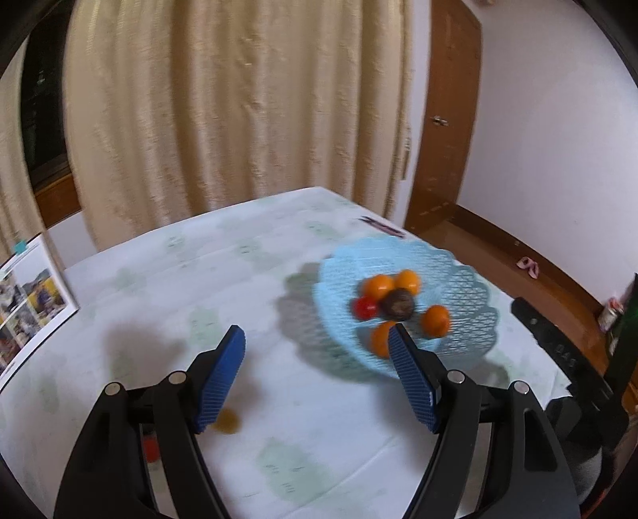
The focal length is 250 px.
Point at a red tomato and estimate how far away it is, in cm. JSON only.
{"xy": [364, 309], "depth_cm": 27.1}
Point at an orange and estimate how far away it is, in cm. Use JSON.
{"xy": [435, 321], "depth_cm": 24.5}
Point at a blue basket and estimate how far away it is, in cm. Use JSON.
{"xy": [453, 285], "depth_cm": 29.4}
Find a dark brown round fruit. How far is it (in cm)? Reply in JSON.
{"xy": [397, 305], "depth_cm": 26.8}
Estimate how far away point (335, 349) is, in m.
0.253
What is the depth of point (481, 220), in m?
2.021
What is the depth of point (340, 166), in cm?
86.5
